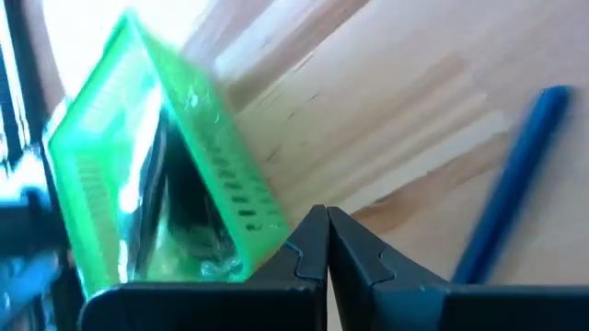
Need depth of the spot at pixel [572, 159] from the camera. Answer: ~10.9 centimetres
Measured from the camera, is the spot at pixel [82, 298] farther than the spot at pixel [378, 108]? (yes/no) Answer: yes
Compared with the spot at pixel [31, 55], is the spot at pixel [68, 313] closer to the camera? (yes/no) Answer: yes
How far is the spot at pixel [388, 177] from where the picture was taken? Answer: ~14.1 centimetres
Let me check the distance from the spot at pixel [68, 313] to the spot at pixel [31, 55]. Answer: ~28.5 centimetres
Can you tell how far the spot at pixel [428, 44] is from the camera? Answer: ~13.4 centimetres
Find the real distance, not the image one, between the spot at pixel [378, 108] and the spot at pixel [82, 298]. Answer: ~28.7 centimetres
